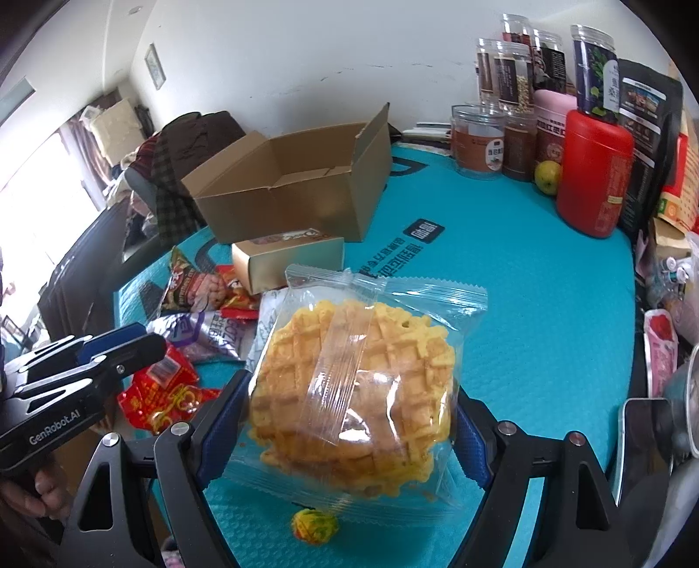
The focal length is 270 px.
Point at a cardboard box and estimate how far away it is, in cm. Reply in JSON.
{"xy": [261, 261], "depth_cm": 21.4}
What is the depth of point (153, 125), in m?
1.810
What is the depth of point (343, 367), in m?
0.093
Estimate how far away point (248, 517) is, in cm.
13.2
